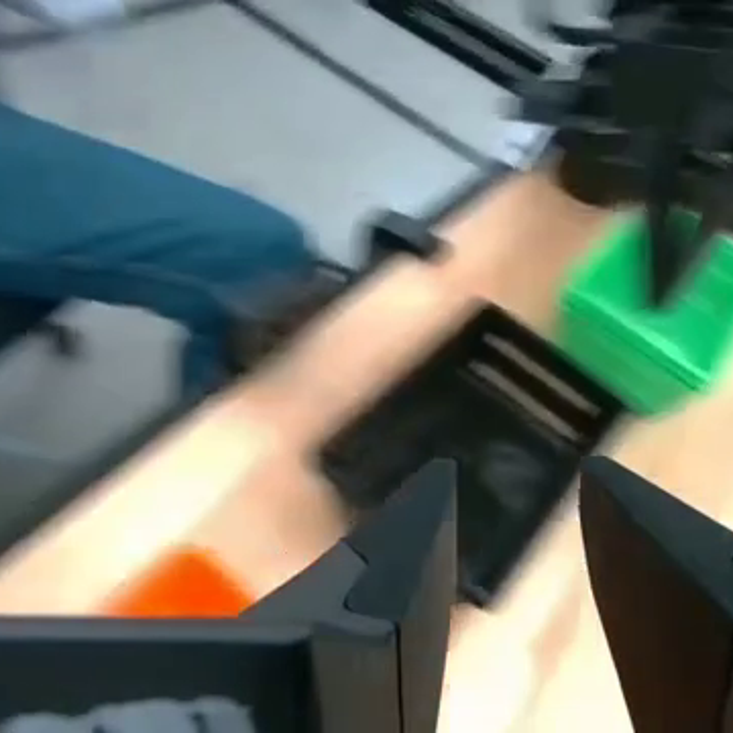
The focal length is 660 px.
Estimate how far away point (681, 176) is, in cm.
29.8
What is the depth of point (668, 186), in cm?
30.1
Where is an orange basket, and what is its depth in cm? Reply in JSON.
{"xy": [186, 589], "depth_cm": 26.6}
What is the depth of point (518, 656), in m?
0.335
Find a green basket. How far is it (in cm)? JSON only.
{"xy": [656, 353], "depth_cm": 40.2}
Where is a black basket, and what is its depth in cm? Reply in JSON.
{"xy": [497, 408], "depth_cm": 42.4}
